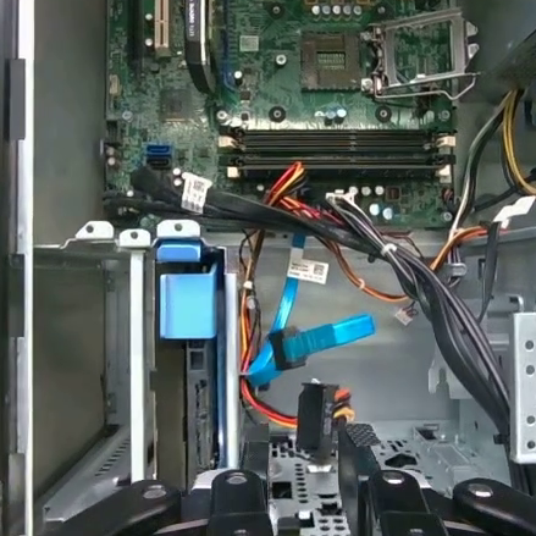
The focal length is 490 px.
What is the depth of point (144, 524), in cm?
9.6
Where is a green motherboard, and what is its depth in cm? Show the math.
Position in the image: (291, 29)
Opposite edges: (108, 95), (447, 95)
Span in pixels = 447 - 108 = 339 px
Physical span ≈ 23.8 cm
Distance = focal length × physical span / span in pixels = 490 × 23.8 / 339 = 34.4 cm
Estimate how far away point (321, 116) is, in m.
0.342
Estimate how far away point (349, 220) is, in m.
0.287
